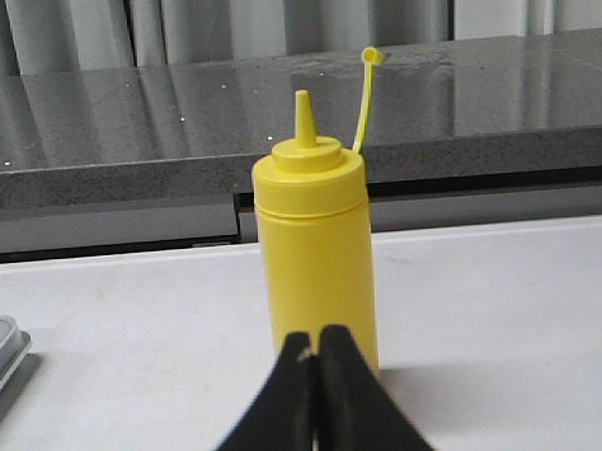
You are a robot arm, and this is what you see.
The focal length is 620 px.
How far do I need to slide sideways to line up with the bottle?
Answer: 0.6 centimeters to the left
camera to the bottle distance pls
Answer: 31.4 centimeters
